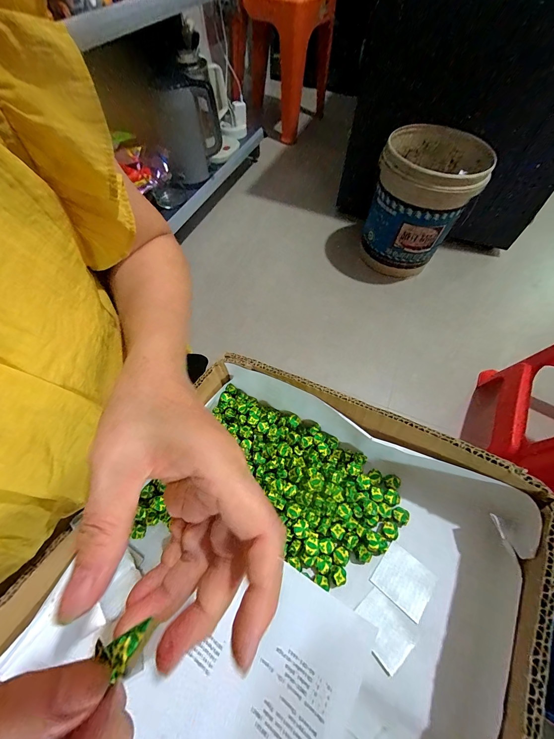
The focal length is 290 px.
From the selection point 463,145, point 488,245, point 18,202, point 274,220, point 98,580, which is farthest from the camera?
point 274,220

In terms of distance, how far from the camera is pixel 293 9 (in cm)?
94.7

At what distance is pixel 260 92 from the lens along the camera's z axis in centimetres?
147.6

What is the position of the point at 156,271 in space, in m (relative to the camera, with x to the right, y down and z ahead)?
(-0.106, -0.086, 0.251)

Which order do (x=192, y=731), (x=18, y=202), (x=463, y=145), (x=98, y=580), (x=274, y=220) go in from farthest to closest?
(x=274, y=220), (x=463, y=145), (x=192, y=731), (x=18, y=202), (x=98, y=580)

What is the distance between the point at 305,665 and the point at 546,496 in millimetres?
189

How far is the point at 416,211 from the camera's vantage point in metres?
0.726

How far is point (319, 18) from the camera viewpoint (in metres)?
1.114

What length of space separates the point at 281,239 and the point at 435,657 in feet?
3.646

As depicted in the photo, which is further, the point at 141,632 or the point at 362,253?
the point at 362,253

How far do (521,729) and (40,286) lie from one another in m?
0.311

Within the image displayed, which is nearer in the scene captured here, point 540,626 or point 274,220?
point 540,626

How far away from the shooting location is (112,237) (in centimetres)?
18.9

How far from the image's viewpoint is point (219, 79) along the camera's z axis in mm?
1052

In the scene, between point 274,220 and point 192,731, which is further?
point 274,220

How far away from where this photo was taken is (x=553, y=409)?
711 millimetres

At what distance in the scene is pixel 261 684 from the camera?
0.613 ft

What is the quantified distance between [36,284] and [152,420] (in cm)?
9.0

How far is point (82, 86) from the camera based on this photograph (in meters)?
0.136

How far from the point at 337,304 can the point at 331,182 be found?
1.789 ft

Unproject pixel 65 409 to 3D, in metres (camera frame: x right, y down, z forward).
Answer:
(-0.116, 0.022, 0.156)

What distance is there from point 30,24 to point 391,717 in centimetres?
39.9

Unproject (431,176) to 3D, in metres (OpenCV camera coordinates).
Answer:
(0.353, -0.441, 0.651)
